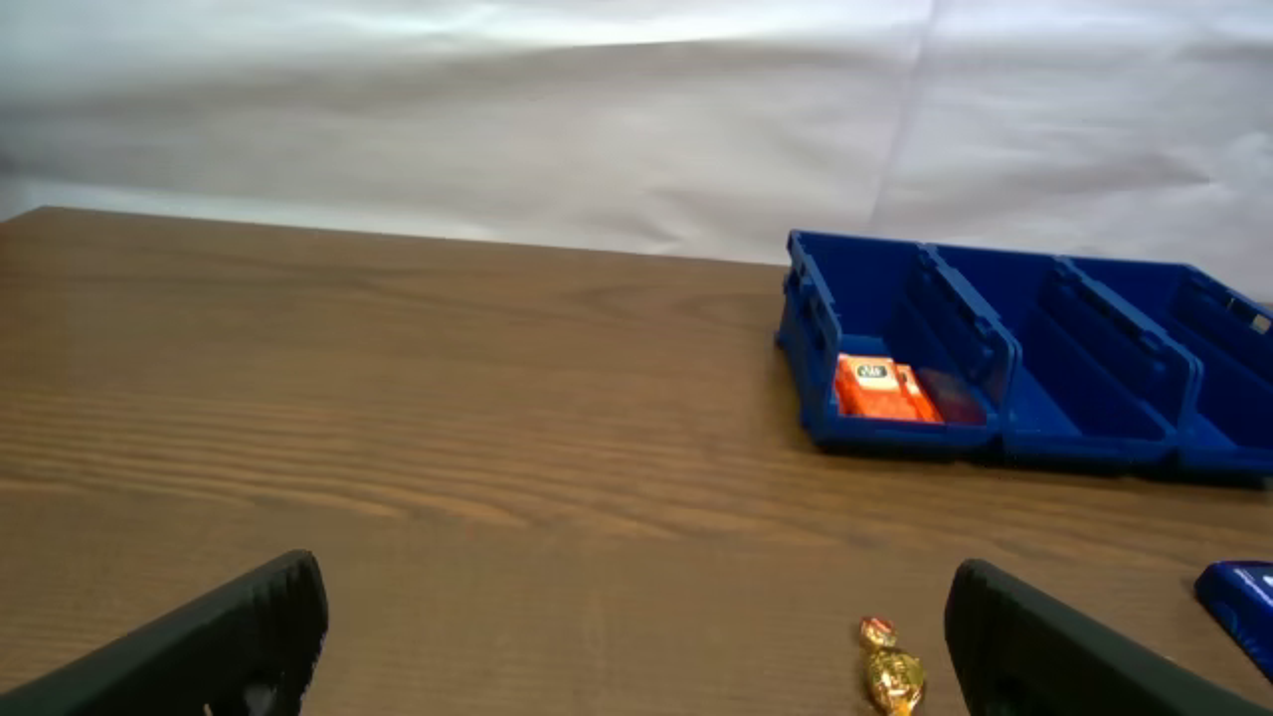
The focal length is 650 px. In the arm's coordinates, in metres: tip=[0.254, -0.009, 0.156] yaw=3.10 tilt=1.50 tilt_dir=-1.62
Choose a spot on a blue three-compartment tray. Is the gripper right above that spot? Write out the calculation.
Blue three-compartment tray: pixel (1005, 398)
Where the gripper would land: below the image
Offset right in the image ≈ 0.203 m
Offset up in the image ≈ 0.239 m
Image right, in the arm's axes = (cos(yaw), sin(yaw)) = (cos(3.10), sin(3.10)) = (-0.999, 0.042)
Image up, in the arm's axes = (-sin(yaw), cos(yaw)) = (-0.042, -0.999)
Move = offset right * image right + offset up * image up = 0.203 * (-0.999, 0.042) + 0.239 * (-0.042, -0.999) = (-0.213, -0.230) m
Target = tip + move = (0.254, -0.009) + (-0.213, -0.230) = (0.041, -0.239) m
Distance to move = sqrt((-0.213)^2 + (-0.230)^2) = 0.313 m
Lined up (within 0.02 m)? 0.313 >= 0.02, so no
